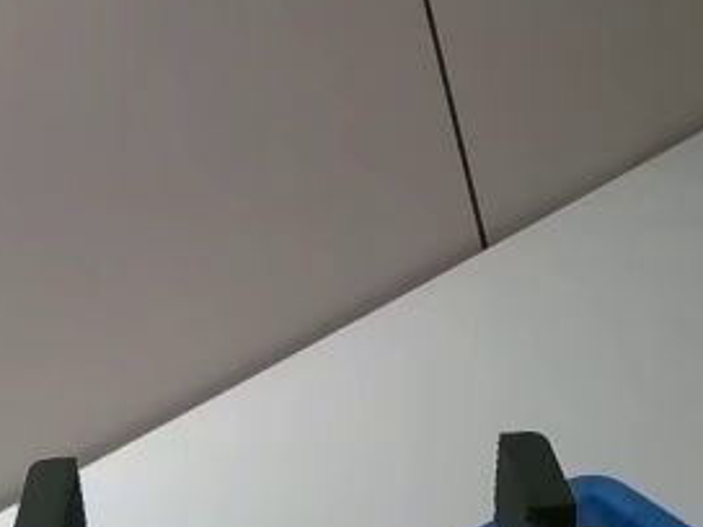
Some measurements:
larger camera distance point (277, 27) or point (391, 505)	Point (277, 27).
farther from lens, point (133, 223) or point (68, 523)	Point (133, 223).
depth to point (595, 1)	67.4 centimetres.
point (63, 148) distance from lens	49.5 centimetres.
3D dist point (595, 1) to point (40, 60)	37.5 centimetres.
point (40, 60) distance from lens	47.7 centimetres.
estimated 3D distance, point (68, 523) to point (277, 27)	41.9 centimetres.
